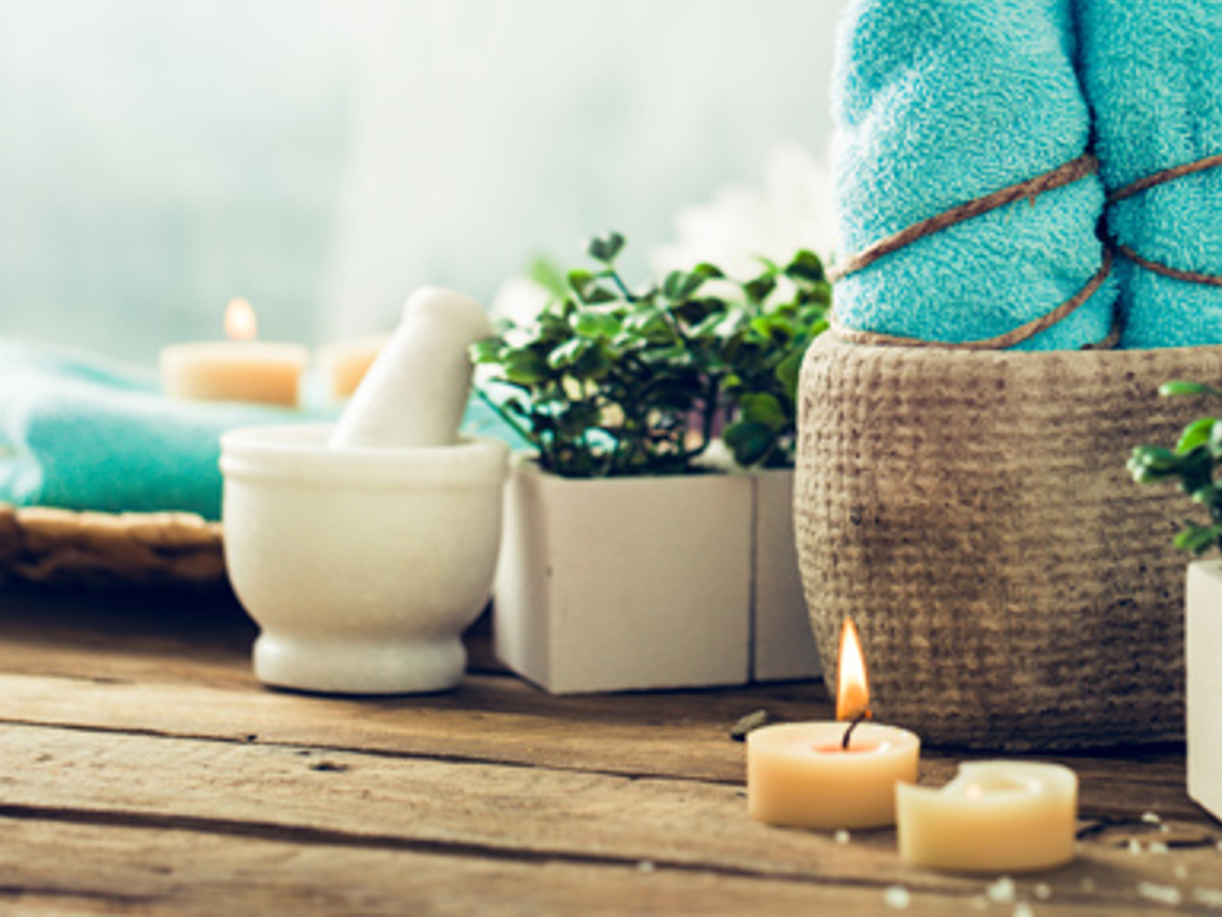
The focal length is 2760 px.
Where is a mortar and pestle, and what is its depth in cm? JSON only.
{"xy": [370, 520], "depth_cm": 74.0}
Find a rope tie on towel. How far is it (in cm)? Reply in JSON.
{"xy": [962, 218], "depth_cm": 68.9}
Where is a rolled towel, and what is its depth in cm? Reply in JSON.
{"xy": [965, 113], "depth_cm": 68.7}
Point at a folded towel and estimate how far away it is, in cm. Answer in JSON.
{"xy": [93, 434], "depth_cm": 83.5}
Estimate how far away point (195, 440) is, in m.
0.838
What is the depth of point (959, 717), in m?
0.695
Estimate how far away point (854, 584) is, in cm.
70.1
